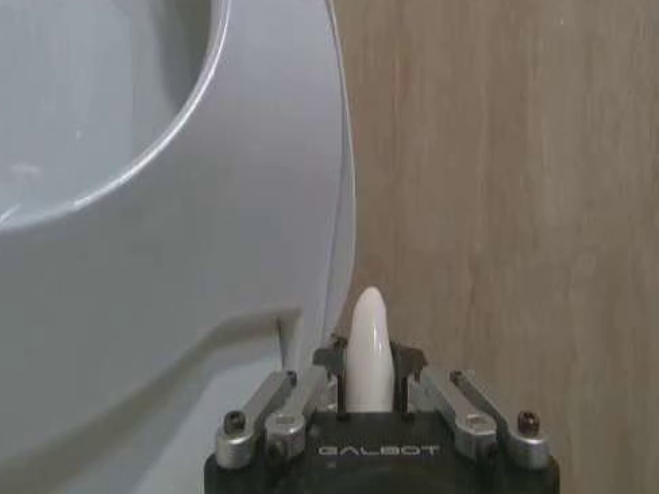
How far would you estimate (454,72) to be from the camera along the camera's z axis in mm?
520

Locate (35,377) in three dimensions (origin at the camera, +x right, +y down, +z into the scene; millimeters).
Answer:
(-104, 34, 161)

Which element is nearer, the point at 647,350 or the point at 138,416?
the point at 138,416

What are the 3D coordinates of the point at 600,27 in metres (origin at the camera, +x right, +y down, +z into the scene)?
(0.273, -0.167, 0.425)

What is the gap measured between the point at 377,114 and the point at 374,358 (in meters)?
0.44

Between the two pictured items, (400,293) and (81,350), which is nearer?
(81,350)

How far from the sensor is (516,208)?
47.7cm

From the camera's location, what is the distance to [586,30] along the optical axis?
17.04 inches

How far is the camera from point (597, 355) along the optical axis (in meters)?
0.43

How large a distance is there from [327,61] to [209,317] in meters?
0.13

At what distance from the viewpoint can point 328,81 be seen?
0.26 m

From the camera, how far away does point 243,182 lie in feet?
0.69

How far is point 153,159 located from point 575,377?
436 millimetres

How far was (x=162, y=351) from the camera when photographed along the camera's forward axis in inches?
7.80

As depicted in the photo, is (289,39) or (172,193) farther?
(289,39)

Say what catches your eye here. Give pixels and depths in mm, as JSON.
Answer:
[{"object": "pale brush handle", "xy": [366, 347], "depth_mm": 184}]

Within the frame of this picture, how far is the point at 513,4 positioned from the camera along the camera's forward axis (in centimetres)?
47.7

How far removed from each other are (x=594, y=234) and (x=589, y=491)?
0.636 ft
